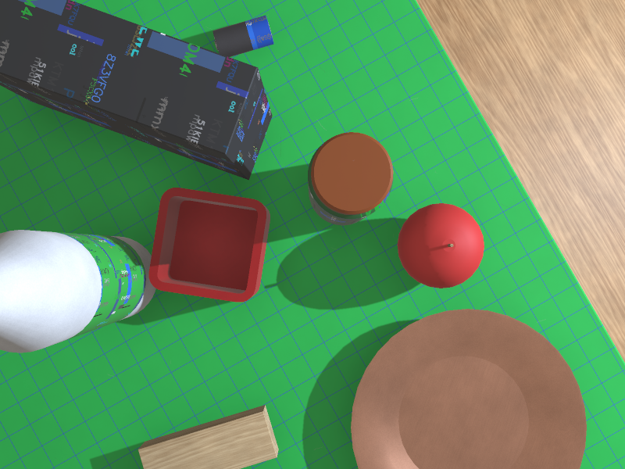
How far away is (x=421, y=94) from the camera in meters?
0.57

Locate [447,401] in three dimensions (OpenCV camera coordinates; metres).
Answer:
(0.123, 0.152, 0.559)

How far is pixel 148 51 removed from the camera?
0.42 m

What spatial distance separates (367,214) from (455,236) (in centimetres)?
9.5

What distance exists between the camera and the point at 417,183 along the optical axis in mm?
568

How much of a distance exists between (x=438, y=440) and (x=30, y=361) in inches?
14.98

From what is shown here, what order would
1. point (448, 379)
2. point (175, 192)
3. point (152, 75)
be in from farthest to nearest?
point (448, 379), point (175, 192), point (152, 75)

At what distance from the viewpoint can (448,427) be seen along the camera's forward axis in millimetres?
559

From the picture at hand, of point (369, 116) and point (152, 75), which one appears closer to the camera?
point (152, 75)

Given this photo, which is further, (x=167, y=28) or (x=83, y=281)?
(x=167, y=28)

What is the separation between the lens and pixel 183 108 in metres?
0.42

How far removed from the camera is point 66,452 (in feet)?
1.84

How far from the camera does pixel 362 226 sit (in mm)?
567

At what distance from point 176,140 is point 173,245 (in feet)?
0.49

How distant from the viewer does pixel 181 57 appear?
418 millimetres

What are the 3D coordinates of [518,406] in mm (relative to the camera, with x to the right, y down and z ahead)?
(187, 156, 559)

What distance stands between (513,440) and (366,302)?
0.598 feet
